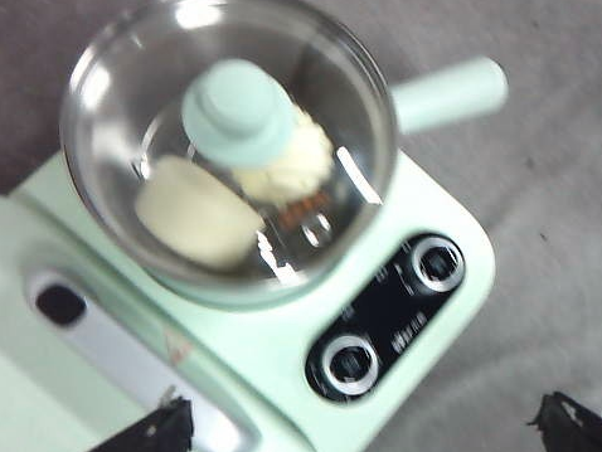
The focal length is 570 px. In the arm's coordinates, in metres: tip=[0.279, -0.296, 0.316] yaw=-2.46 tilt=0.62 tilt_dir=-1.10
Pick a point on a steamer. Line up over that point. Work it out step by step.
Steamer: pixel (227, 139)
Going straight down, the gripper lands at: (315, 418)
Gap right in the image ≈ -0.046 m
Gap up in the image ≈ 0.117 m
Image right, in the arm's axes = (cos(yaw), sin(yaw)) = (cos(-2.46), sin(-2.46)) = (-0.777, -0.630)
Image up, in the arm's axes = (-sin(yaw), cos(yaw)) = (0.630, -0.777)
Move = gap right · image right + gap up · image up = -0.046 · (-0.777, -0.630) + 0.117 · (0.630, -0.777) = (0.109, -0.062) m
Target = tip + move = (0.279, -0.296) + (0.109, -0.062) = (0.388, -0.358) m
Length of the move = √(0.109² + (-0.062)²) = 0.125 m
Lined up already (within 0.02 m)? 0.125 ≥ 0.02, so no
